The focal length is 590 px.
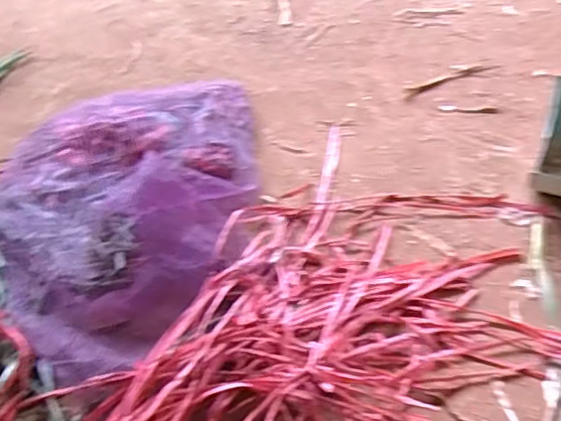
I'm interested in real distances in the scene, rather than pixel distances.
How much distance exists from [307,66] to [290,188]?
421 millimetres

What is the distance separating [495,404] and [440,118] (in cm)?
66.1

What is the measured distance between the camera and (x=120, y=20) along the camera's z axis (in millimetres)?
1632

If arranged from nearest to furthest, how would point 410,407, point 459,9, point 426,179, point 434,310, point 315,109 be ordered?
1. point 410,407
2. point 434,310
3. point 426,179
4. point 315,109
5. point 459,9

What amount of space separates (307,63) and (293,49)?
0.270 feet

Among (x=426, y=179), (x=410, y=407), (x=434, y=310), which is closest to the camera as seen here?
(x=410, y=407)

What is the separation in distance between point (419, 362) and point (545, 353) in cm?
19.8

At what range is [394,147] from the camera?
4.070 ft

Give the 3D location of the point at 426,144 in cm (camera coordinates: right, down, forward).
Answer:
(30.9, -14.0, 124.4)

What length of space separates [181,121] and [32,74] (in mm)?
537

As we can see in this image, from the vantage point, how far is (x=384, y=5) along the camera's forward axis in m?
1.659

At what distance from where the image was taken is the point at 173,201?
3.547 ft

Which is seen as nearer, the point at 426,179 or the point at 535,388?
the point at 535,388

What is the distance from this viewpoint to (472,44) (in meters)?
1.511

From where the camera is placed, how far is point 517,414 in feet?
2.767

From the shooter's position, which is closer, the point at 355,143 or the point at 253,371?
the point at 253,371

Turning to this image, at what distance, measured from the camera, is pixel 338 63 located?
1457mm

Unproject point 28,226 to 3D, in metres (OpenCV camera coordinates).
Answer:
(-0.444, 0.029, 1.021)

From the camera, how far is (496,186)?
1.156 metres

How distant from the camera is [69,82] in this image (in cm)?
145.0

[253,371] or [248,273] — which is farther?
[248,273]

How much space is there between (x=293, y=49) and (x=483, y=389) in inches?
38.36

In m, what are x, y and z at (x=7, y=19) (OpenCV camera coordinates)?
(-0.809, -0.567, 1.717)
